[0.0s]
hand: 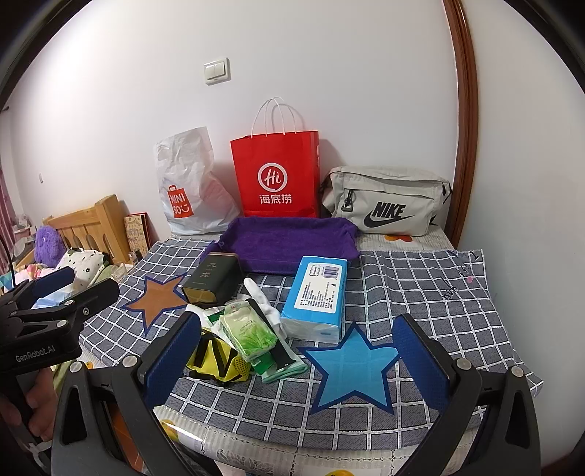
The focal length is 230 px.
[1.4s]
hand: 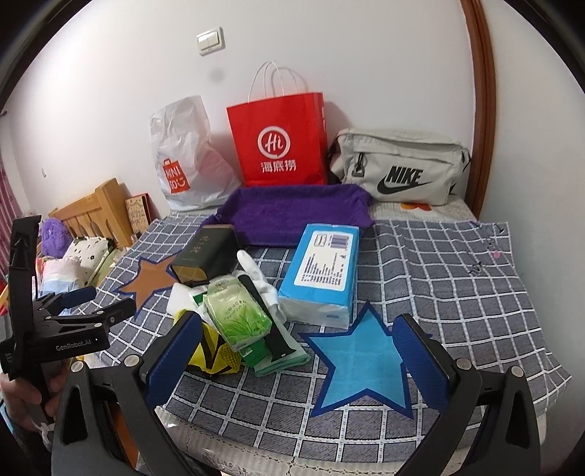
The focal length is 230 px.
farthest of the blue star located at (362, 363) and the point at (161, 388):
The blue star located at (362, 363)
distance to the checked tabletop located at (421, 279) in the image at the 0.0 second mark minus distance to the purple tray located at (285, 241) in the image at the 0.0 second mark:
-15.4cm
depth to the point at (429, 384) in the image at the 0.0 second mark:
6.4cm
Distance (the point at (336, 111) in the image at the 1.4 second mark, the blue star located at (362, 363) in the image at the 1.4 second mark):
60.6cm
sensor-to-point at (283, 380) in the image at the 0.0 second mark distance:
28.9cm
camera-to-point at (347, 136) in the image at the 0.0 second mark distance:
61.7cm
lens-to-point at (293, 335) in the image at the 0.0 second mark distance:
34.7cm
